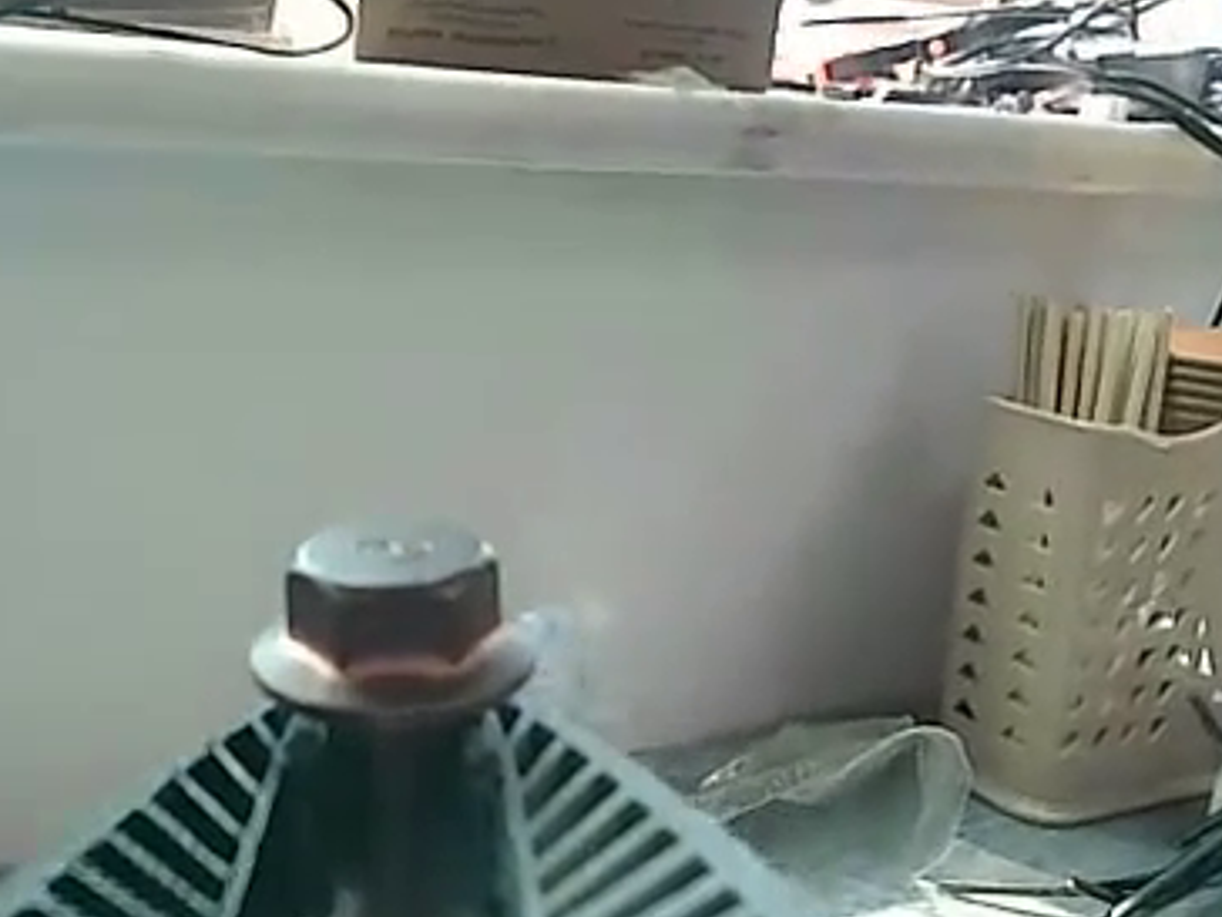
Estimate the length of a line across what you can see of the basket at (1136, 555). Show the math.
Actual size ≈ 15.5 cm
Opposite edges: (1077, 821), (1163, 438)
Size in the image = √((1163 - 1077)² + (821 - 438)²) = 393 px
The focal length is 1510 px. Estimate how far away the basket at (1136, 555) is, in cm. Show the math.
Distance from the camera = focal length · actual size / size in the image = 1510 · 15.5 / 393 = 59.6 cm
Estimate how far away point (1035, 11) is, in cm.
69.3
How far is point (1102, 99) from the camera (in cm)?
65.9
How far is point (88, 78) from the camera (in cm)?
42.4
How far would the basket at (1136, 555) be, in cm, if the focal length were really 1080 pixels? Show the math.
Distance from the camera = focal length · actual size / size in the image = 1080 · 15.5 / 393 = 42.6 cm
